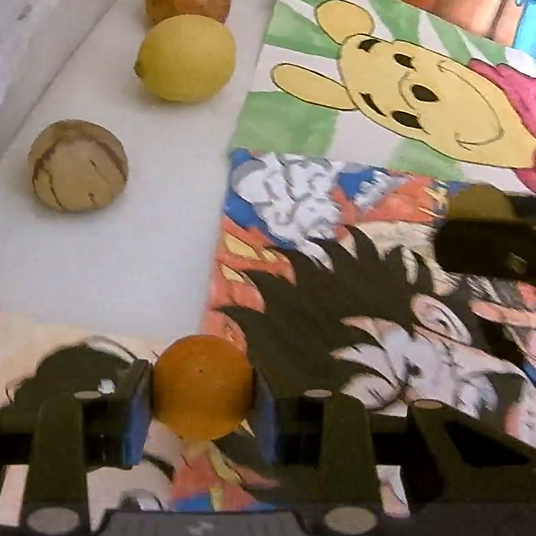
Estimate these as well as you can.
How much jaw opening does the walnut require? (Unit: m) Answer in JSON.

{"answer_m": 0.049}

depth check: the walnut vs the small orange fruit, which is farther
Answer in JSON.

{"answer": "walnut"}

